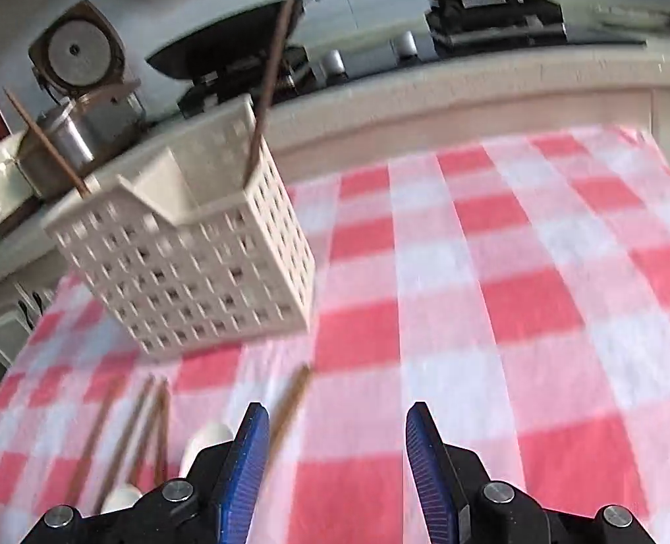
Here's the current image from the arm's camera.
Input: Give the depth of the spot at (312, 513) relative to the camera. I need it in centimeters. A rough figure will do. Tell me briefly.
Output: The estimated depth of the spot at (312, 513) from the camera is 17 cm.
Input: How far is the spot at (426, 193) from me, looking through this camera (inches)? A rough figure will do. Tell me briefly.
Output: Looking through the camera, the spot at (426, 193) is about 15 in away.
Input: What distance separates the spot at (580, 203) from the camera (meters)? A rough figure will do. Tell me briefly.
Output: From the lens, the spot at (580, 203) is about 0.30 m away.
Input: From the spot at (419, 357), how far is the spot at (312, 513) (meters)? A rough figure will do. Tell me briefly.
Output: The Euclidean distance from the spot at (419, 357) to the spot at (312, 513) measures 0.11 m.
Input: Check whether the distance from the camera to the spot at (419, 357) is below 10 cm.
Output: no
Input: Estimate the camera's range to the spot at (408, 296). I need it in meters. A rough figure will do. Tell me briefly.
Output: The spot at (408, 296) sits 0.27 m from the camera.
